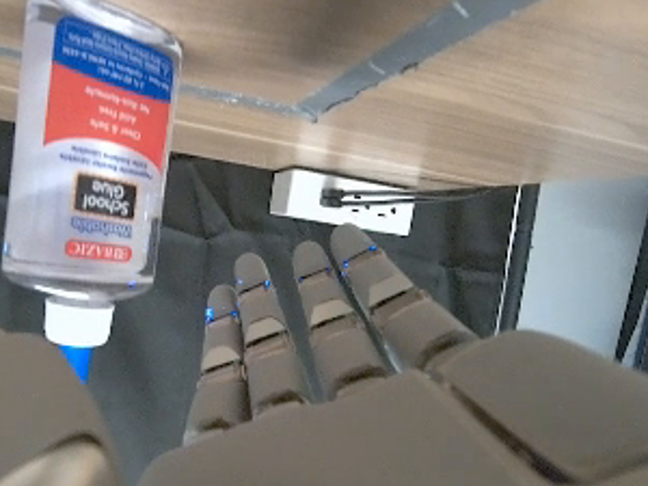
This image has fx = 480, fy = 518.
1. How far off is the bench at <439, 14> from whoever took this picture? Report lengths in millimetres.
159 mm
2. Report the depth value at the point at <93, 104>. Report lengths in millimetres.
162 mm
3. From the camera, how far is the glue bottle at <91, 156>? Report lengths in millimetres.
163 mm
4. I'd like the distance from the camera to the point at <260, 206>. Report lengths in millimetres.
555 mm
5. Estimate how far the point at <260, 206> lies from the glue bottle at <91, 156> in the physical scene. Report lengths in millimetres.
393 mm
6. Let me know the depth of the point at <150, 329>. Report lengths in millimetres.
513 mm
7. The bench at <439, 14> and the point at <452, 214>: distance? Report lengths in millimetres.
474 mm
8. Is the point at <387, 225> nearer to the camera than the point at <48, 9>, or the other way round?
the point at <48, 9>
